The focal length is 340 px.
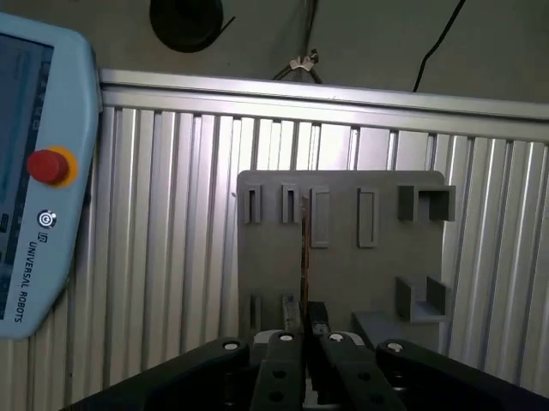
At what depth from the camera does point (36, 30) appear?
29.6 cm

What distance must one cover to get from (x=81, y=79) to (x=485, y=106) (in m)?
0.388

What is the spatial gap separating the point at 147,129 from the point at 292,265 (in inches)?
7.82

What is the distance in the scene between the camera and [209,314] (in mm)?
352

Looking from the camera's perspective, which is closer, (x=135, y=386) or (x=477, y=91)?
(x=135, y=386)

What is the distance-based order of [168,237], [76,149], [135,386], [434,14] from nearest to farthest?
1. [135,386]
2. [76,149]
3. [168,237]
4. [434,14]

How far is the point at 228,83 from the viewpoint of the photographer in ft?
1.095

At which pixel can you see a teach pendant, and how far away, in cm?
(34, 171), 28.8 cm

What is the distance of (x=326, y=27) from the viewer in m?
1.123

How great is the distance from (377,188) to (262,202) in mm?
112

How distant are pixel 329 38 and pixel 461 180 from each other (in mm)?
949

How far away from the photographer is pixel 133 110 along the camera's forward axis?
33.5 centimetres

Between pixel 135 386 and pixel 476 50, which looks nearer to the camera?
pixel 135 386

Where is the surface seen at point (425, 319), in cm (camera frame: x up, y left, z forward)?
(-10.3, -14.0, 31.3)

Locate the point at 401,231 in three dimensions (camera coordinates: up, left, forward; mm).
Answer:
(-23, -127, 340)

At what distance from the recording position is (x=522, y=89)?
1.141m

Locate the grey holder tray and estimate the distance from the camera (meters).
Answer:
(377, 266), 0.342 meters

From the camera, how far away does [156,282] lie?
0.348 m

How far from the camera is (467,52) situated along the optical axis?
1.131 metres
